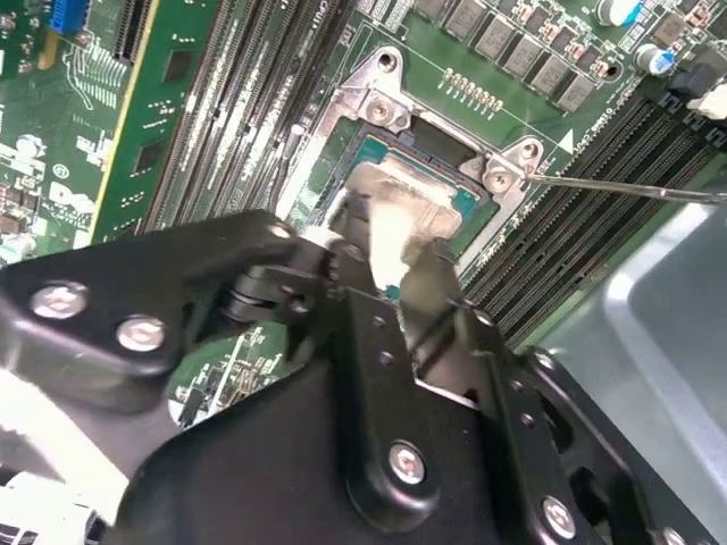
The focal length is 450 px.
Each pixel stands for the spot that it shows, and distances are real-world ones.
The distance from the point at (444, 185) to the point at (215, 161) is 0.08 m.
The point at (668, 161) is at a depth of 0.15 m.
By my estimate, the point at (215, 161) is 0.15 m from the camera.
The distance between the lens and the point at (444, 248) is 0.16 m.
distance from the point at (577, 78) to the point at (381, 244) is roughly 0.08 m
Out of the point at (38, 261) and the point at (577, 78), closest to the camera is the point at (38, 261).
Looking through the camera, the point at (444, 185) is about 0.16 m away.
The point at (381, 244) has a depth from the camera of 0.15 m.
